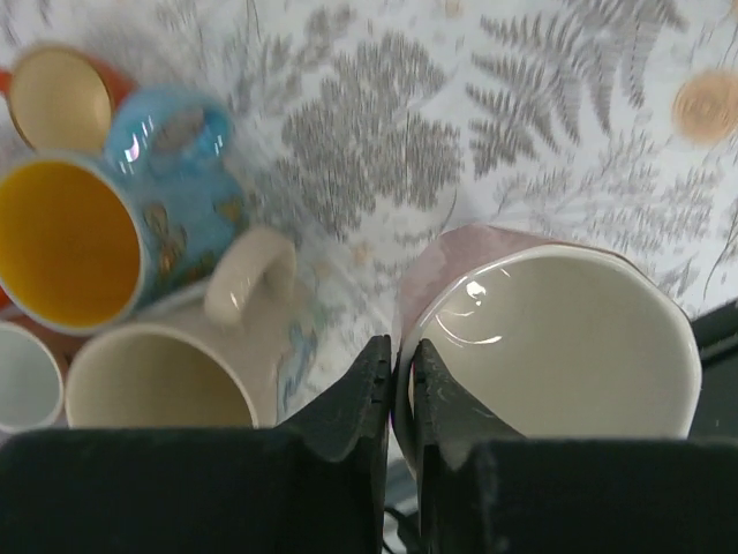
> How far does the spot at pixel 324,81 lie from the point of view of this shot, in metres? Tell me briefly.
The depth is 0.310 meters.
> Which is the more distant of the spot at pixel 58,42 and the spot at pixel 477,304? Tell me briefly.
The spot at pixel 58,42 is the more distant one.
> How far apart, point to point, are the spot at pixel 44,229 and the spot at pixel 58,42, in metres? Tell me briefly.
It comes to 0.159 meters.
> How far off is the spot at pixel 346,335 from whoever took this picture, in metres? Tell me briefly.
0.350 meters, roughly.
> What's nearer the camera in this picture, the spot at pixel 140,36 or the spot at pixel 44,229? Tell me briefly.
Going with the spot at pixel 44,229.
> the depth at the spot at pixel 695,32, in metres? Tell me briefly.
Roughly 0.261 meters.
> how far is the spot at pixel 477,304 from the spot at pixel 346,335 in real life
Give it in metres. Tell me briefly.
It comes to 0.174 meters.
